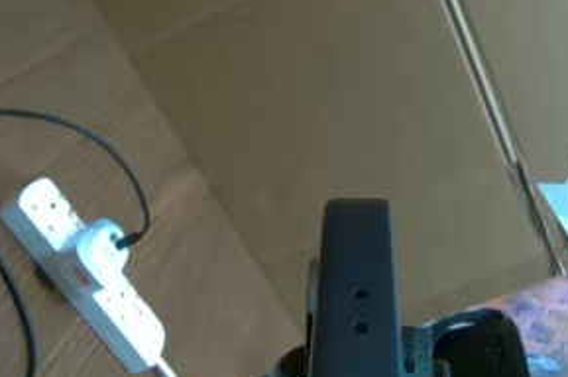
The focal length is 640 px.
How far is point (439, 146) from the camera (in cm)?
94.8
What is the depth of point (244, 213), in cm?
99.7
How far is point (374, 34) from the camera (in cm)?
87.0
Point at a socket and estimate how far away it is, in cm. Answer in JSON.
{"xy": [73, 250], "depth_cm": 55.1}
